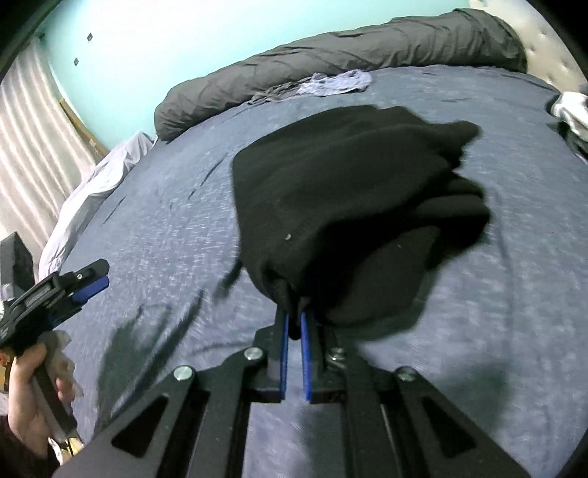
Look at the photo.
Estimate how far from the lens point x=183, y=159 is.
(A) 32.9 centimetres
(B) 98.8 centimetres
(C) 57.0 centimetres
C

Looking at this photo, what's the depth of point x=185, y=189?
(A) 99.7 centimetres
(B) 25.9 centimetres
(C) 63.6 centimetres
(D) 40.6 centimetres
D

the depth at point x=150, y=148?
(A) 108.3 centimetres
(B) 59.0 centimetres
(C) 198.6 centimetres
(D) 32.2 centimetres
A

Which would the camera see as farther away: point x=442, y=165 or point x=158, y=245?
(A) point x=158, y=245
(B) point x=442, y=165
A

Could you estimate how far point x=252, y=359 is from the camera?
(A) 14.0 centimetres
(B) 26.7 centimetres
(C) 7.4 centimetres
C

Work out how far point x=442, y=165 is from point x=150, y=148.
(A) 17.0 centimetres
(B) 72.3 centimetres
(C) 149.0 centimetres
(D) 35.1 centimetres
C

